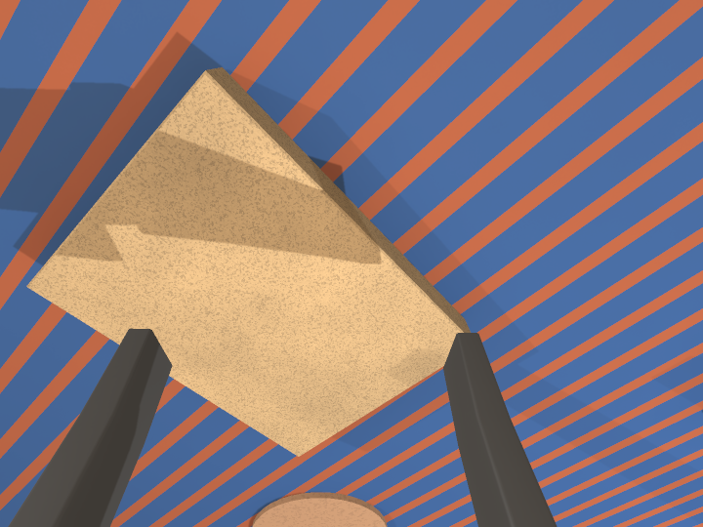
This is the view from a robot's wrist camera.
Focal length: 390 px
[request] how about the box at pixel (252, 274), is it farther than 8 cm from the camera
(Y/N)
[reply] Y
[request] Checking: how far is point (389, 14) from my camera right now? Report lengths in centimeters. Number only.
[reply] 13.4
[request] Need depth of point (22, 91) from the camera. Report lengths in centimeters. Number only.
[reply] 14.3
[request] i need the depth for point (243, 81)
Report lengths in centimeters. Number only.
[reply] 14.3
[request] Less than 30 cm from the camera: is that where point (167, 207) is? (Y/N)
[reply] Y
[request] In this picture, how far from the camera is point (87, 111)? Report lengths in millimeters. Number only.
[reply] 147
